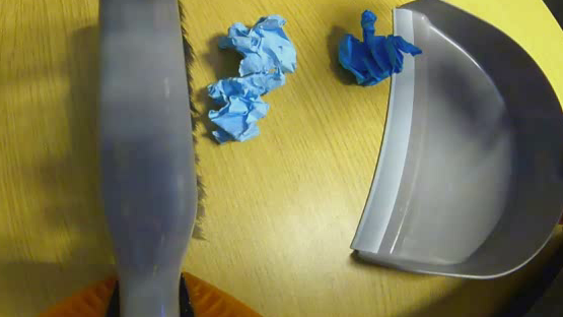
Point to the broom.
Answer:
(145, 106)

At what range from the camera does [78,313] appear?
3.23 inches

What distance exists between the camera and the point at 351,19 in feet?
0.63

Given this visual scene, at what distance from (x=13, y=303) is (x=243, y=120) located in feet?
0.54

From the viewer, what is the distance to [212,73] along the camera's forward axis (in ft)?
0.52

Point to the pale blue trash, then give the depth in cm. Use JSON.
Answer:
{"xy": [250, 77], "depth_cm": 15.6}

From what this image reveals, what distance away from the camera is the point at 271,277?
0.16 m

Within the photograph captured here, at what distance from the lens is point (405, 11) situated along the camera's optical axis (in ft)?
0.67

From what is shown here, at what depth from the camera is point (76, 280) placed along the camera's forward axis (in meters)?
0.12

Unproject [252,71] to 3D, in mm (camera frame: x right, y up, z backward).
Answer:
(-13, 49, -157)

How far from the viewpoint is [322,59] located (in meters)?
0.18

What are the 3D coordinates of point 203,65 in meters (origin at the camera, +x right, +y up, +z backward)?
(-0.038, 0.054, -0.157)

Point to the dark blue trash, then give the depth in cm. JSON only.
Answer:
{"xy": [370, 55], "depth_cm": 18.2}

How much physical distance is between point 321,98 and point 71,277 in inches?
6.62

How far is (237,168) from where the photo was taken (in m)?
0.16
